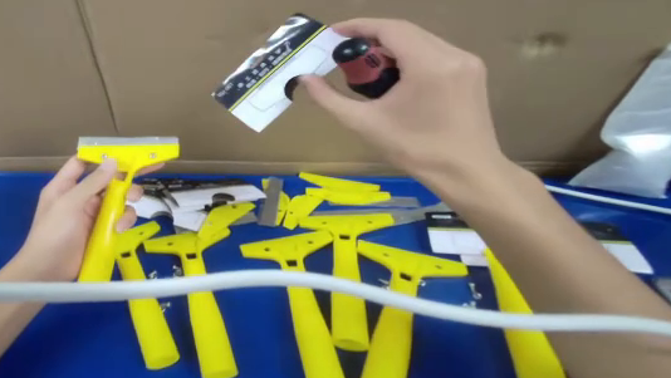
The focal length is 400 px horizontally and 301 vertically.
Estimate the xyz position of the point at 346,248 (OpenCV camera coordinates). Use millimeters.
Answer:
(7, 81, 475)

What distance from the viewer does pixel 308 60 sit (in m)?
0.30

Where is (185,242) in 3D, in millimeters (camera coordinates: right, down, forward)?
(-158, 82, 431)

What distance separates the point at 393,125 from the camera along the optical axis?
0.28m

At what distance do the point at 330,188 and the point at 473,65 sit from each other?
0.32 metres

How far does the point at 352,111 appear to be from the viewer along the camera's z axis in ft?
0.92

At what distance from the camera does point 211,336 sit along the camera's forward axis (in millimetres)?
356

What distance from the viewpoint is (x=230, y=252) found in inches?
17.45

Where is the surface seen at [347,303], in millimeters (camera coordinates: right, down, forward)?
(5, 135, 418)

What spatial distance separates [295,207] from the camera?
522mm

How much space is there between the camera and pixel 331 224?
0.50 m

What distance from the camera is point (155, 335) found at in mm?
343

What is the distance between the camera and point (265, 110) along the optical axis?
31.2cm
